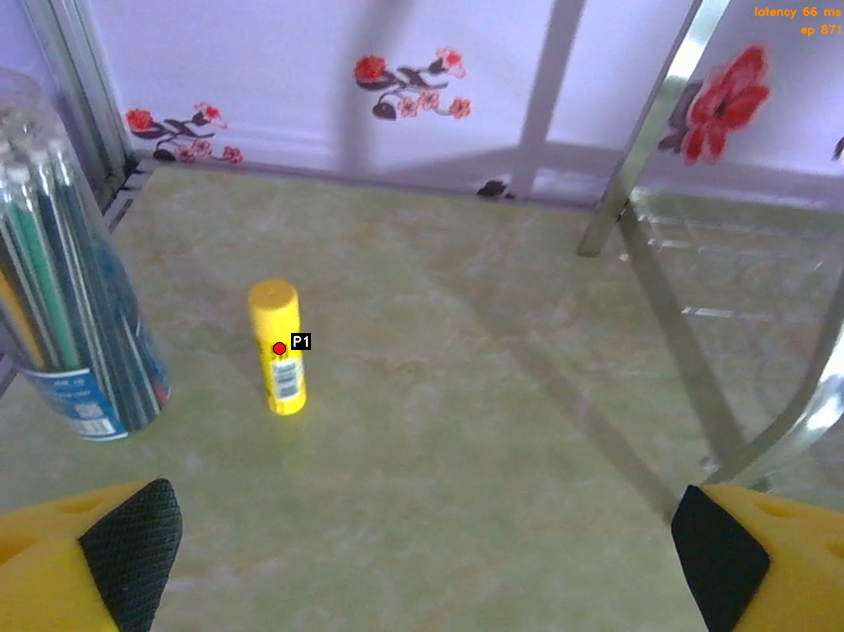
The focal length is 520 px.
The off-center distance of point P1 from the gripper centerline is 3.4 inches left.
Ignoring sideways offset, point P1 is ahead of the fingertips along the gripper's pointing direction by 7.0 inches.
